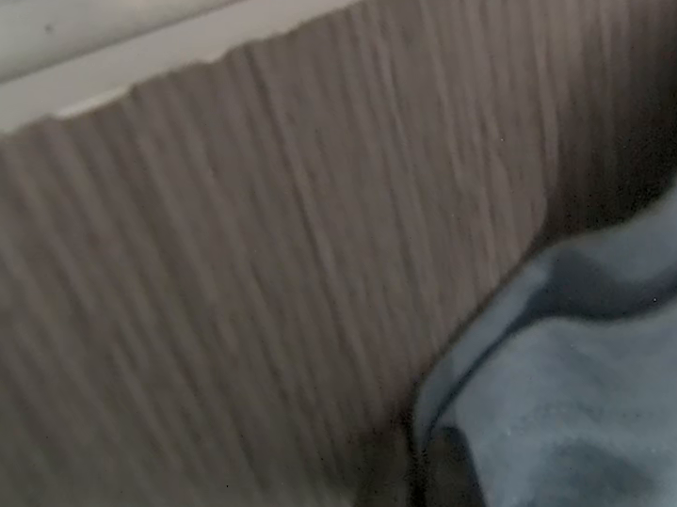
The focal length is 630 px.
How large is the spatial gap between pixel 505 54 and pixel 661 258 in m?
0.049

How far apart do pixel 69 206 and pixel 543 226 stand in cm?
6.9

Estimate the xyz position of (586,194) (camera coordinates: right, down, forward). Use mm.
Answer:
(42, -9, 103)

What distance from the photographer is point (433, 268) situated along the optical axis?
0.310 ft

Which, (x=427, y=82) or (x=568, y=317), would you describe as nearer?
(x=427, y=82)

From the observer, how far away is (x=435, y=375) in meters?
0.103

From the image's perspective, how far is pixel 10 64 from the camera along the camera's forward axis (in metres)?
0.076

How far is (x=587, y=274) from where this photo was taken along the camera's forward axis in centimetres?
10.7

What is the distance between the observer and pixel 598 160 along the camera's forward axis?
10.1 centimetres

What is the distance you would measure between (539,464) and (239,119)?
0.085 m

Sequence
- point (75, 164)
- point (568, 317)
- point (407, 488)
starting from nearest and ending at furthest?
point (75, 164) → point (407, 488) → point (568, 317)

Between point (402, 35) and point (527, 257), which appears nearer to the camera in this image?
point (402, 35)

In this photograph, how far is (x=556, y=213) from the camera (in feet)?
0.333

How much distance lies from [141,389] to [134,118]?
0.031 metres

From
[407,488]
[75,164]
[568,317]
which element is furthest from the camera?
[568,317]

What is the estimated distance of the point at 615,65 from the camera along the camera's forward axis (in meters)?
0.094

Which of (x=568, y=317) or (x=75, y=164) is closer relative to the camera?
(x=75, y=164)

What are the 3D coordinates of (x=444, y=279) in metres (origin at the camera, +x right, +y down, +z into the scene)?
(0.016, 0.003, 0.096)

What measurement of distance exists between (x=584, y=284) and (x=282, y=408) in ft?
0.175

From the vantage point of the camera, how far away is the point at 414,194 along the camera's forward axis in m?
0.087

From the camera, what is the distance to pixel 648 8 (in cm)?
9.2

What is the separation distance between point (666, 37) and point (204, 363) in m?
0.084

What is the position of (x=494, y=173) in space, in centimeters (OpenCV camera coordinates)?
(2.4, -1.1, 9.2)
